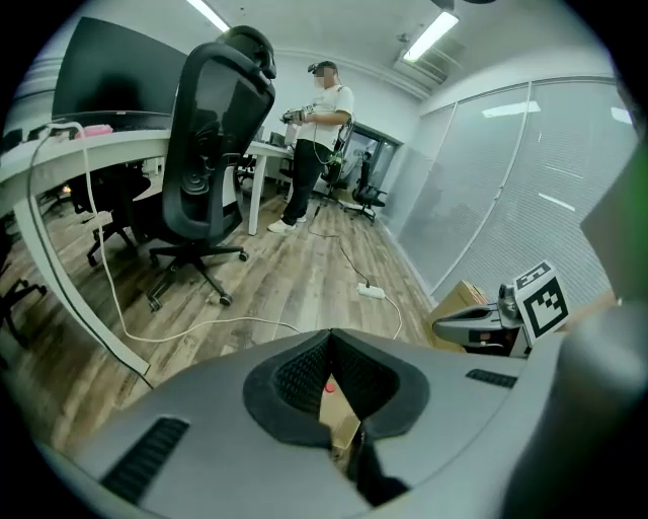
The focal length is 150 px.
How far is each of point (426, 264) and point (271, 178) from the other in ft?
10.81

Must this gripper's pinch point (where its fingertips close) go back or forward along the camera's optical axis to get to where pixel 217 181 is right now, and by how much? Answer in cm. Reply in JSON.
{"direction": "forward", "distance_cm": 35.6}

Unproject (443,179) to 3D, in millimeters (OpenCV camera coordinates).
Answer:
(1400, -894, 1442)

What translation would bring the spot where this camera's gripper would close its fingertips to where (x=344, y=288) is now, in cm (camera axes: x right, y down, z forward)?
(13.0, 19.4, 100.2)

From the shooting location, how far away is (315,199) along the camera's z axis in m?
3.01

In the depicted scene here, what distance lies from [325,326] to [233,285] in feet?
1.91

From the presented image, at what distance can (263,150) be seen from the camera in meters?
0.85

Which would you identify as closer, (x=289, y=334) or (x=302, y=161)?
(x=289, y=334)

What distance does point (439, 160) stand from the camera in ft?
5.04

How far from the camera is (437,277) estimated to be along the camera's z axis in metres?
1.31

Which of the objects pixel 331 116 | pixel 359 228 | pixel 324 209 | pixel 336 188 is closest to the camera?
pixel 331 116

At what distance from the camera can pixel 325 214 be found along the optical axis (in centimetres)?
238.3

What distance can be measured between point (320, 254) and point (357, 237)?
0.83 meters

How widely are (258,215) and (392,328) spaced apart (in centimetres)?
169.9

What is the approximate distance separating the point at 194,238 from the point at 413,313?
145.7 centimetres

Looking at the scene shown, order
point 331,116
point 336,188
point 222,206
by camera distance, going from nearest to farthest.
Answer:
point 222,206, point 331,116, point 336,188

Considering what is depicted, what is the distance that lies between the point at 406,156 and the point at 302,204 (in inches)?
97.61

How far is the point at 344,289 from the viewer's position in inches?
43.55

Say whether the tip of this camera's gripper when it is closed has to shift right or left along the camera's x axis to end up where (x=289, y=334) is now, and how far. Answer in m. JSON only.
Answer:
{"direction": "left", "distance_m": 0.191}

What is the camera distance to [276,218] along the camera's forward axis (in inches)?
67.21

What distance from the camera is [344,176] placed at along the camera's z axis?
2.76 m

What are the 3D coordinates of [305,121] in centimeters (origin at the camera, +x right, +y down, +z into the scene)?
(-17.1, -109.9, 101.0)

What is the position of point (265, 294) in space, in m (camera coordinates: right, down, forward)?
(-0.351, 0.230, 0.840)

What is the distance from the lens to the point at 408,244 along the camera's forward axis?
195.0 centimetres

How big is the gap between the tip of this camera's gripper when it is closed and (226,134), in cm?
72.0

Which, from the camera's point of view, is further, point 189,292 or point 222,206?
point 189,292

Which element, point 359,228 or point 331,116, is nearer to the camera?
point 331,116
